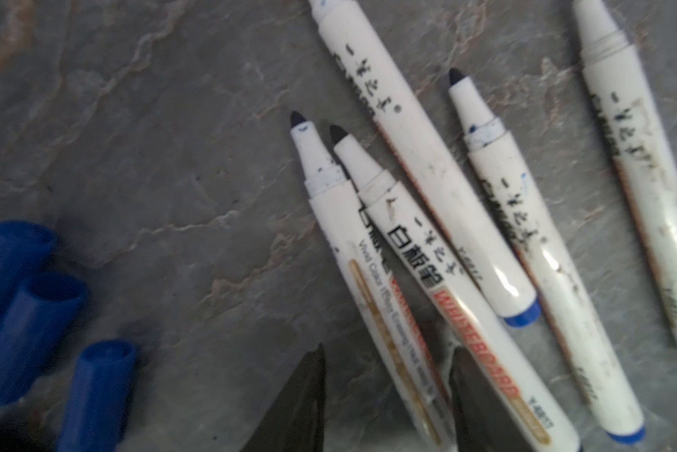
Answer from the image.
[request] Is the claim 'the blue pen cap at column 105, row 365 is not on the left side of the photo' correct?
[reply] no
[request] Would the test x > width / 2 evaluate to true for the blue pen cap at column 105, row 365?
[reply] no
